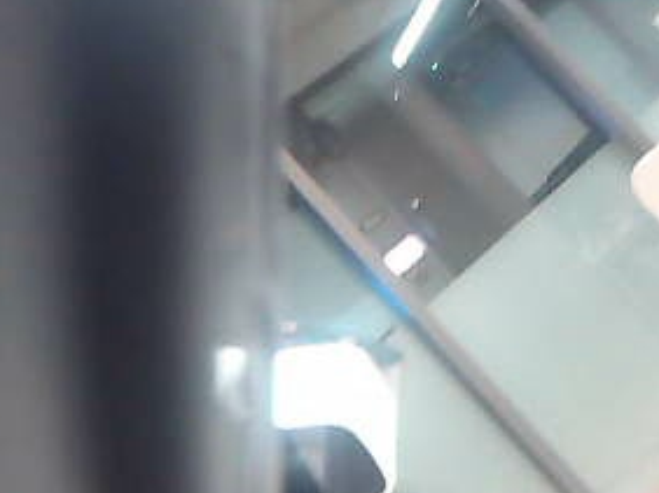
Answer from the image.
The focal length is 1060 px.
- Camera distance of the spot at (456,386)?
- 100.2 inches.
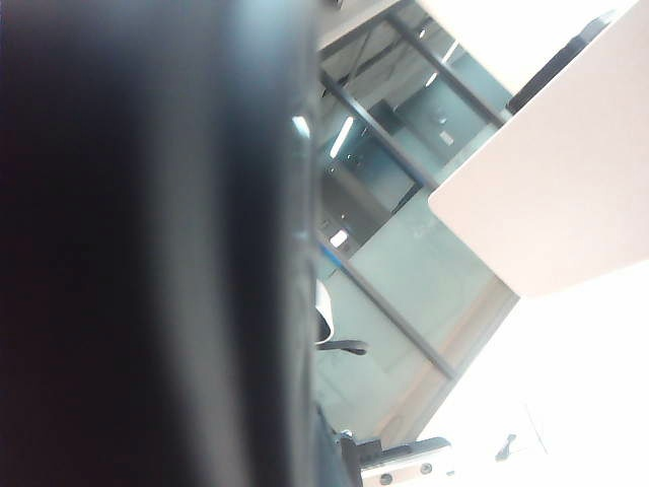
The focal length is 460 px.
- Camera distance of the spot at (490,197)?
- 34.8 inches.
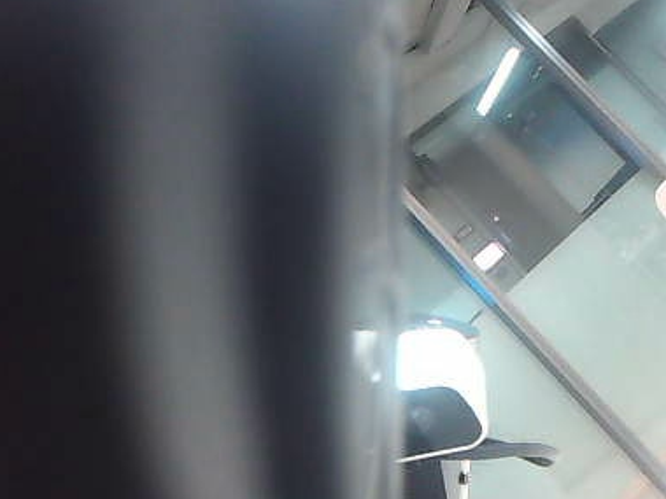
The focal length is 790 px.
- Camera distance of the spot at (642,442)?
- 96.2 inches.
